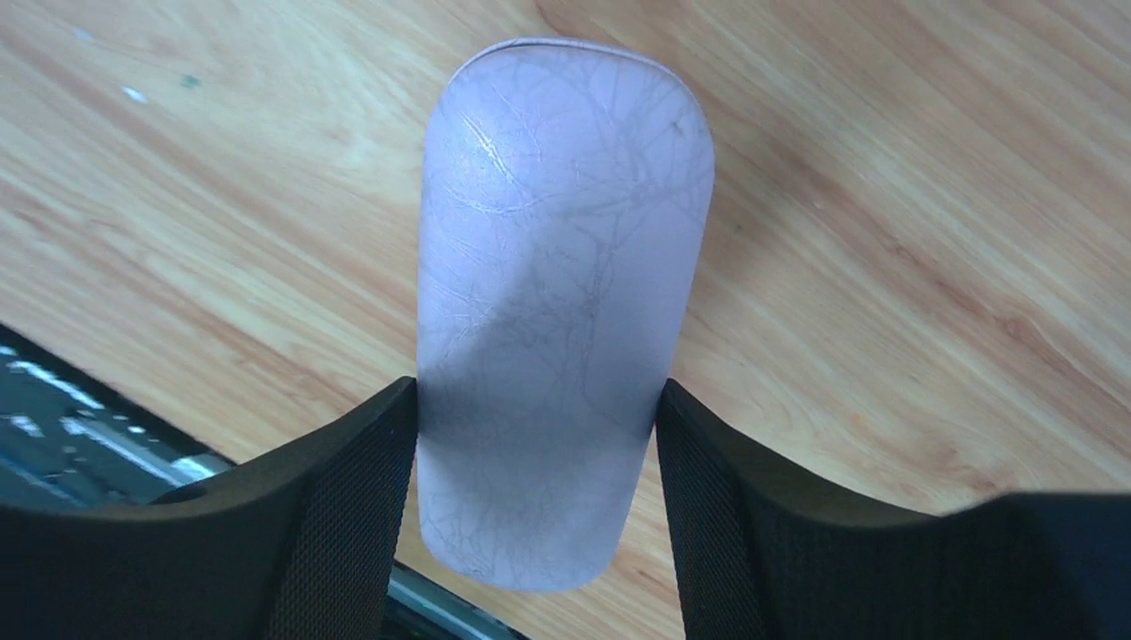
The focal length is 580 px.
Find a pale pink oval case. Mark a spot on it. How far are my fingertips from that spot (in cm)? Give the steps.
Where the fingertips would meet: pixel (537, 392), depth ≈ 14.9 cm
Pale pink oval case: pixel (571, 150), depth ≈ 10.7 cm
Forward = object depth - fingertip depth = 10.7 - 14.9 = -4.2 cm
Right of the fingertips ≈ 0.8 cm
Down from the fingertips ≈ -5.1 cm
Distance = sqrt(forward^2 + right^2 + down^2) = sqrt((-4.2)^2 + 0.8^2 + (-5.1)^2) = 6.7 cm
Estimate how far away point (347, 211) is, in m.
0.231
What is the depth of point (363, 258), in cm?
23.7
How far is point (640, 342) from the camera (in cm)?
12.7
